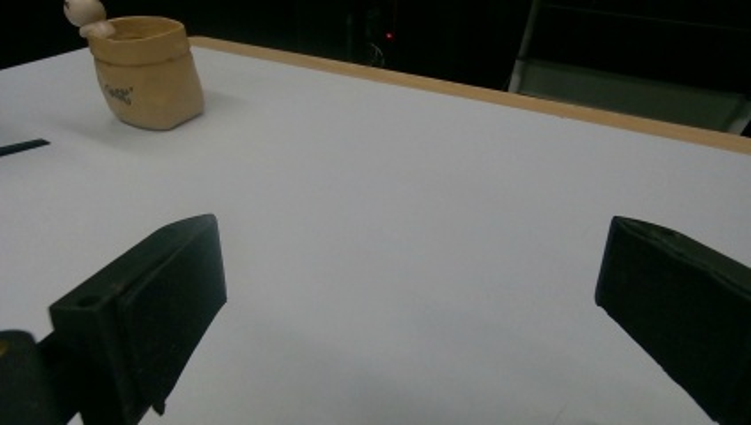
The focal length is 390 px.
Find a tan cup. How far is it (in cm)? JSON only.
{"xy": [147, 75], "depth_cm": 30.6}
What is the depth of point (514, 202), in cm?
26.4
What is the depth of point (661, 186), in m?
0.280
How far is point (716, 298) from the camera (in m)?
0.065
